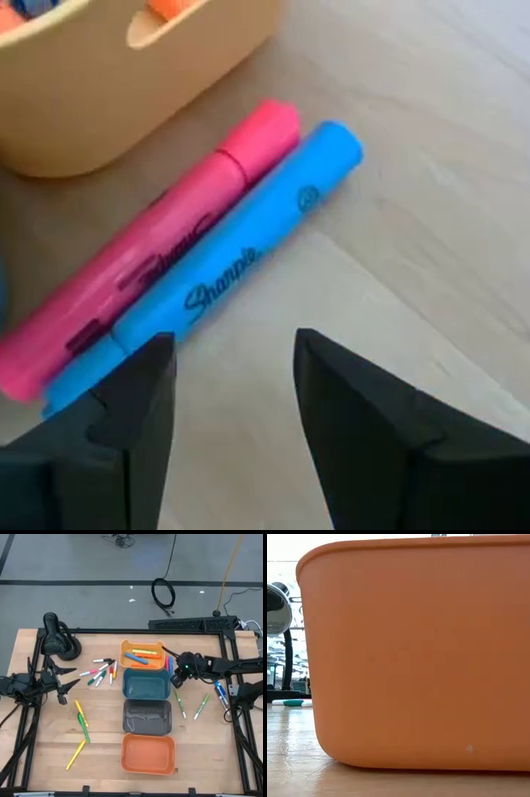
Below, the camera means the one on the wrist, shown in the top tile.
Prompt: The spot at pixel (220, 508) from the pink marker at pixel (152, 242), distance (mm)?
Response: 80 mm

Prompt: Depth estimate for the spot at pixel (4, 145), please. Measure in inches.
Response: 4.8 in

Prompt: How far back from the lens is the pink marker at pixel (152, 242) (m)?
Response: 0.142 m

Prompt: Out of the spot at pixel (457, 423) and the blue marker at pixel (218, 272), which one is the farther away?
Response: the blue marker at pixel (218, 272)

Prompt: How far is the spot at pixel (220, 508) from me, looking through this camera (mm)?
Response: 135 mm

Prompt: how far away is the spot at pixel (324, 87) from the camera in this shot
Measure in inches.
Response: 7.1 in

